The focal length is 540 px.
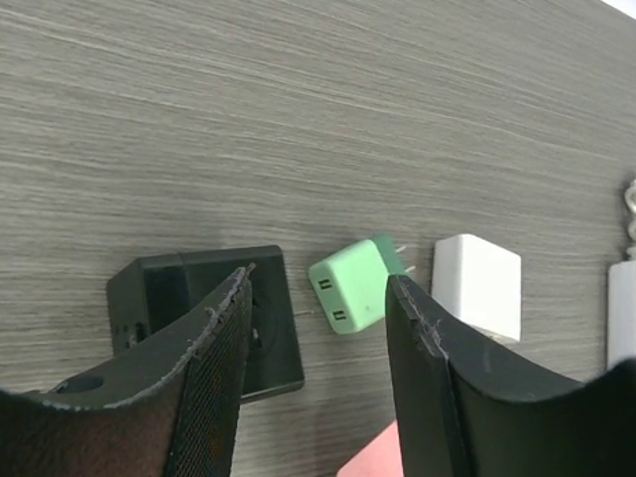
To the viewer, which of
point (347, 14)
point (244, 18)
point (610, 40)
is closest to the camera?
point (244, 18)

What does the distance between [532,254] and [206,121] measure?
26.2 cm

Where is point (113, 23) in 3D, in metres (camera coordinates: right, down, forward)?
(-0.103, -0.108, 0.269)

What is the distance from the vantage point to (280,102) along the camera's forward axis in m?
0.312

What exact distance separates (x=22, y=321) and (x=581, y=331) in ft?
1.246

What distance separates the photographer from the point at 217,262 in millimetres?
206

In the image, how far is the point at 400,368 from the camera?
0.121 meters

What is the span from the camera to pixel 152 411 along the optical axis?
0.061 meters

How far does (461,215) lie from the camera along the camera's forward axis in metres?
0.371

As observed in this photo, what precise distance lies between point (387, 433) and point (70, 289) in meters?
0.151

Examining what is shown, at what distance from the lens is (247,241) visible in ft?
0.921

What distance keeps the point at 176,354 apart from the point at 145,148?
19.4 cm

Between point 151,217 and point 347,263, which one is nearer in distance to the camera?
point 151,217

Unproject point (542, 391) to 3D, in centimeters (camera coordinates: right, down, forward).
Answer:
(3.0, 2.0, 7.1)

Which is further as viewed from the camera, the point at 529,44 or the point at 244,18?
the point at 529,44

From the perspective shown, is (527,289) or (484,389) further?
(527,289)

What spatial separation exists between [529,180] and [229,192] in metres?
0.260

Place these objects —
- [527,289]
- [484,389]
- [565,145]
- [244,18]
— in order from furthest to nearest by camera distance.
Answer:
[565,145] → [527,289] → [244,18] → [484,389]

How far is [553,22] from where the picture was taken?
508 millimetres

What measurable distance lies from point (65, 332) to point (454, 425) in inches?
7.68

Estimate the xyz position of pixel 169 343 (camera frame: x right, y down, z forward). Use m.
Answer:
(-0.026, 0.018, 0.096)

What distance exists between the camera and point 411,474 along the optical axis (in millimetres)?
108

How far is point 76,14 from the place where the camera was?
260mm
